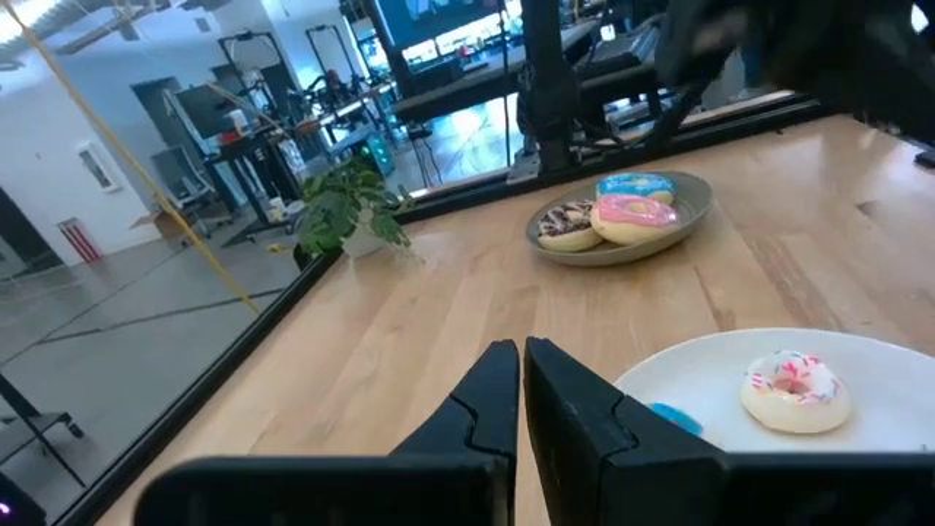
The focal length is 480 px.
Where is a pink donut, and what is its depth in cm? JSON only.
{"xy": [631, 219], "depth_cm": 43.6}
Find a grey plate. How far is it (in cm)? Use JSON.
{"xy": [693, 190], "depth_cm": 49.0}
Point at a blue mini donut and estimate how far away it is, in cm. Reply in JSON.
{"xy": [647, 184], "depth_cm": 49.5}
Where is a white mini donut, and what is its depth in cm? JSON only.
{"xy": [794, 393], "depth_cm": 25.3}
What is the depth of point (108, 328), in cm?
346.8
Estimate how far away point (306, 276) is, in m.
0.677
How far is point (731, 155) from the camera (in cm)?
59.1
